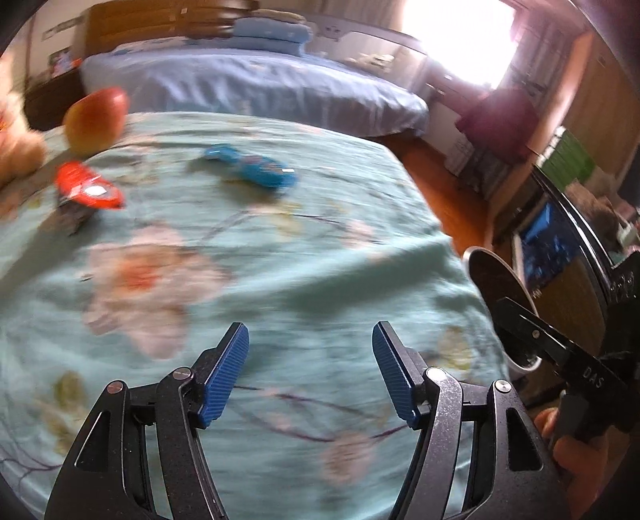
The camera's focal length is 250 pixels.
Operator: Check which of point x=125, y=169 and point x=348, y=386 is farther from the camera.
Robot: point x=125, y=169
Operator: When you look at this picture and think about how far things are from the camera, which would you say is nearer, the blue wrapper or point x=344, y=311?
Robot: point x=344, y=311
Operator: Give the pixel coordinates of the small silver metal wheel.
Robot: no small silver metal wheel in view
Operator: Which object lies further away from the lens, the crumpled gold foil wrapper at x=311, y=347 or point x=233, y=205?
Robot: can't see any crumpled gold foil wrapper
Operator: For this image, determine the depth of the teal floral cloth at x=280, y=272. In m, please. Leave out the unit.
Robot: 0.163
